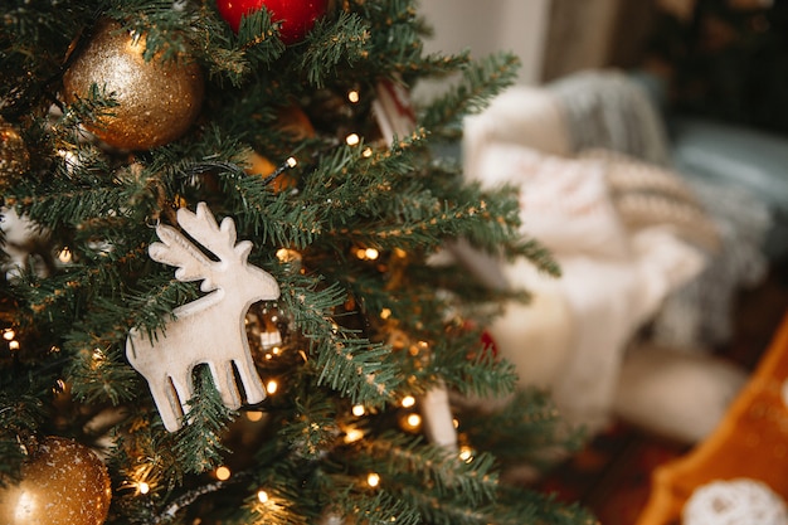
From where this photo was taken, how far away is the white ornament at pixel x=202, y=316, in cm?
I'd say 46.1 cm.
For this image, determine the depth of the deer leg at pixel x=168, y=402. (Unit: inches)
Around 18.3 in.
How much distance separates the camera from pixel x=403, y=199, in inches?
The camera is 20.6 in from pixel x=403, y=199.
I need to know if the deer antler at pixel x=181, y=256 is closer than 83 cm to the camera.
yes
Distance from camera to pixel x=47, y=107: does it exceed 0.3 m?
yes
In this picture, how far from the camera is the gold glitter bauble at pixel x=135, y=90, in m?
It's roughly 0.457 m from the lens.
